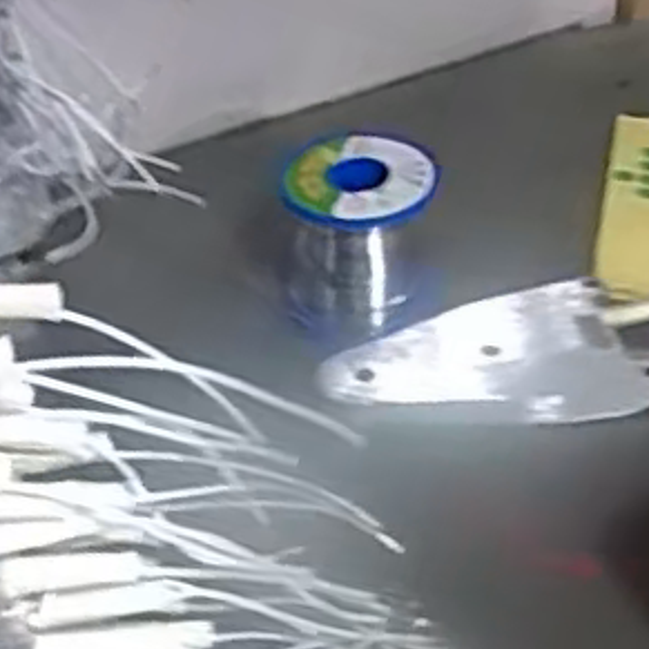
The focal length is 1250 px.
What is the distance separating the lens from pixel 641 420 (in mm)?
478

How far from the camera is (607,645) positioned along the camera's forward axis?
392 mm

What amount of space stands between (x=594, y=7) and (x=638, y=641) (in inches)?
18.10

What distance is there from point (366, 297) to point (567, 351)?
3.31 inches

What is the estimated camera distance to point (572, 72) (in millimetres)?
704

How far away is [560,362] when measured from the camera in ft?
1.61

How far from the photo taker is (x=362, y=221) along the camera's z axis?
1.597 feet

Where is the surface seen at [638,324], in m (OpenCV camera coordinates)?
(0.130, 0.000, 0.514)

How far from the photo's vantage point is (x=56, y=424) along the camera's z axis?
32.1 centimetres

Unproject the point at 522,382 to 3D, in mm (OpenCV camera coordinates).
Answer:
(77, 23, 484)

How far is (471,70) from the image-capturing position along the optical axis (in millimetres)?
693

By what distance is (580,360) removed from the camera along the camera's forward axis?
490 millimetres

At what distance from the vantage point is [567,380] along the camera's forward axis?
485mm

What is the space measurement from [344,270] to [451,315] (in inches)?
1.86

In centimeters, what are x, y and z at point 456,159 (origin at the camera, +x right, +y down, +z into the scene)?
(6.4, -8.0, 61.4)

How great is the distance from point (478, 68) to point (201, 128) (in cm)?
15.6

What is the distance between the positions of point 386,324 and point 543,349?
0.06 m
